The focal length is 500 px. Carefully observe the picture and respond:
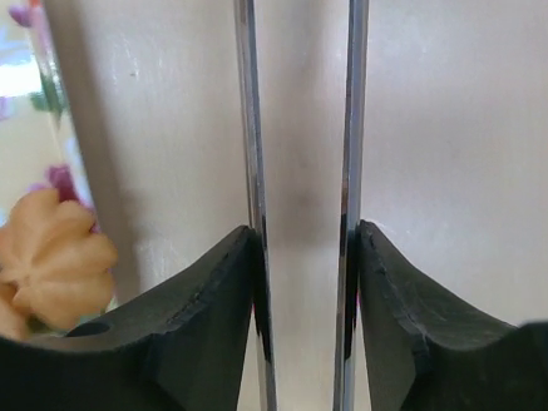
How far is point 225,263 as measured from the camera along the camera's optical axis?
111mm

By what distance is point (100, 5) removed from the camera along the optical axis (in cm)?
15.5

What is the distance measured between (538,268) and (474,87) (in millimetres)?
79

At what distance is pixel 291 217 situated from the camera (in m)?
0.18

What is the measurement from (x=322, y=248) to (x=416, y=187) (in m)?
0.04

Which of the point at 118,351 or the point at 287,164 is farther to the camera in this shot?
the point at 287,164

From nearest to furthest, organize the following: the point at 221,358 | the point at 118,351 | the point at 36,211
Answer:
the point at 118,351 < the point at 221,358 < the point at 36,211

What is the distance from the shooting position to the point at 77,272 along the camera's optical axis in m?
0.16

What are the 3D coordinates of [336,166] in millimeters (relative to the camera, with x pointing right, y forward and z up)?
(22, 174, 14)

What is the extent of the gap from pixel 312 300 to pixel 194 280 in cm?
9.4

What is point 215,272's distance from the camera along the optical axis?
0.11 m

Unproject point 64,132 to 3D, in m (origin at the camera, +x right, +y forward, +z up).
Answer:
(-0.063, 0.155, 0.022)

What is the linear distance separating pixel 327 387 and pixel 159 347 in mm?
148

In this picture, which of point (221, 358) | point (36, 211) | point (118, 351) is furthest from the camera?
point (36, 211)

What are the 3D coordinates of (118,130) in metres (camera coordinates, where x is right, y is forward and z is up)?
(-0.051, 0.167, 0.025)

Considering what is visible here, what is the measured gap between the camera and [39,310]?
163 mm

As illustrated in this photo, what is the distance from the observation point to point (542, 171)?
0.18 metres

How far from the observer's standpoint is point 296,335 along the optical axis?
192 millimetres

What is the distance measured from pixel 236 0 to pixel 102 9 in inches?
1.64

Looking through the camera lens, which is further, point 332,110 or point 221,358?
point 332,110

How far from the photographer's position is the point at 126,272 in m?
0.18

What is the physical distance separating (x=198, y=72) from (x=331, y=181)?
0.06 meters
